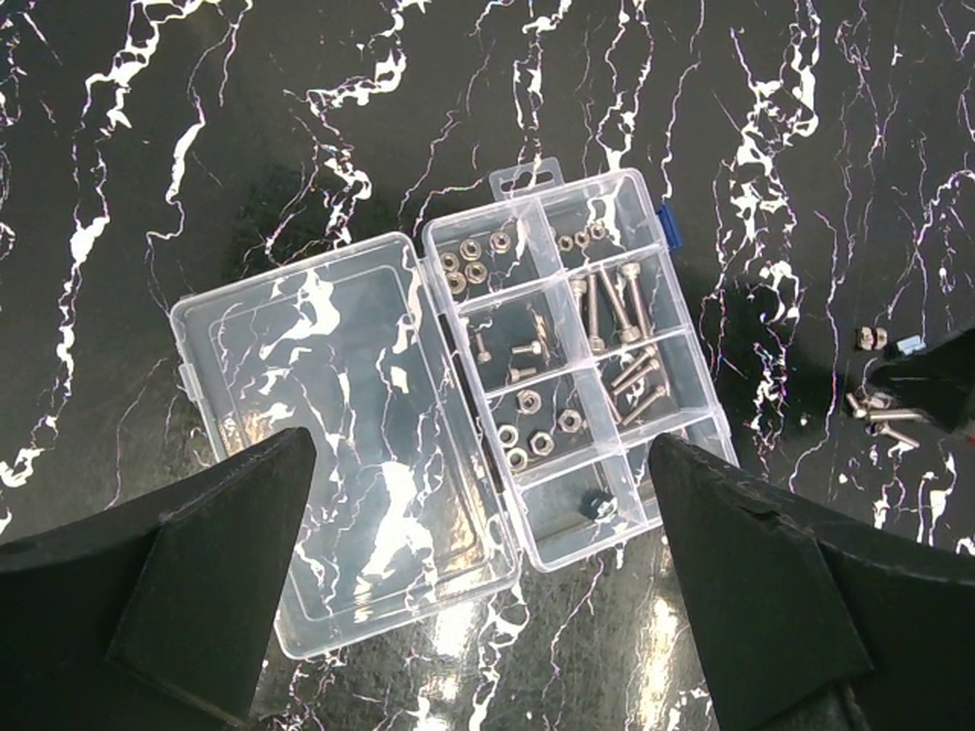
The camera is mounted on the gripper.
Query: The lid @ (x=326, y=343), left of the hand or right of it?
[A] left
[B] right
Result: A
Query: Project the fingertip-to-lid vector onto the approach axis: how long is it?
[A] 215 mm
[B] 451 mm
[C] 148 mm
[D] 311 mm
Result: C
